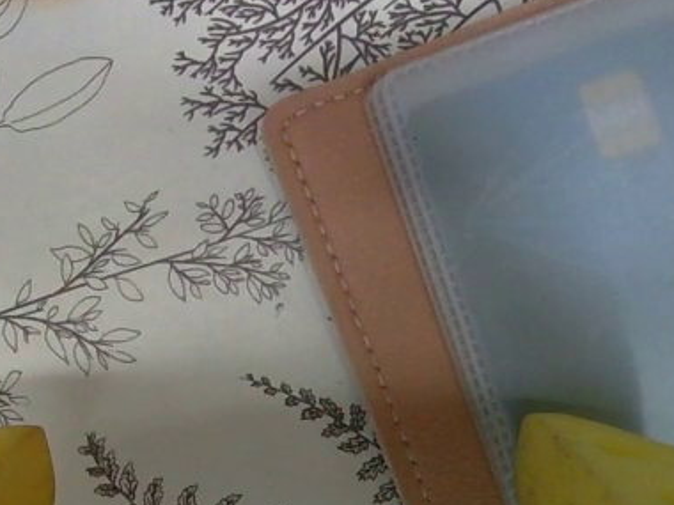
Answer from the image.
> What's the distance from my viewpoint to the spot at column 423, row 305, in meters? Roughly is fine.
0.10 meters, roughly.
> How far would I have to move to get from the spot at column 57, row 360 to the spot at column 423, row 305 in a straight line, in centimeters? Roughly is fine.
approx 6 centimeters
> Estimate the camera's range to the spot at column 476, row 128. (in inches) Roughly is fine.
Depth: 4 inches.
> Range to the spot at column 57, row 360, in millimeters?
Approximately 110 millimeters.
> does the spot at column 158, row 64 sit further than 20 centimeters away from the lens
nope
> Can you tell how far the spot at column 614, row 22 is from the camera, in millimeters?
It's roughly 101 millimeters from the lens.
